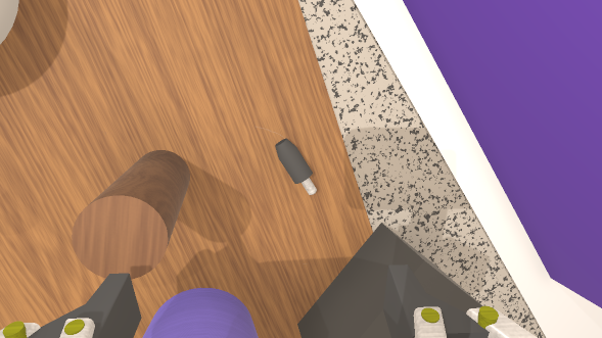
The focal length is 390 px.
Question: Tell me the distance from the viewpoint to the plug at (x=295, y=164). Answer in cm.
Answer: 21.5 cm.

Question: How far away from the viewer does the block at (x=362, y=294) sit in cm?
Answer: 21.6 cm.

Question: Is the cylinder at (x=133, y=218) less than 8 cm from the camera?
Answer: No.

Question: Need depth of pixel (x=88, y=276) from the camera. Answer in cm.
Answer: 21.9 cm.

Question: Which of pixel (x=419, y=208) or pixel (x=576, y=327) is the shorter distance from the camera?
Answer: Pixel (x=419, y=208).

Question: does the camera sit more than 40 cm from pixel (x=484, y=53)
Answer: Yes.

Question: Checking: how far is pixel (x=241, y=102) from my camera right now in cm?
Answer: 21.5 cm.

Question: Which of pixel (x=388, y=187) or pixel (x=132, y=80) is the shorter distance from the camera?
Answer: Pixel (x=132, y=80).

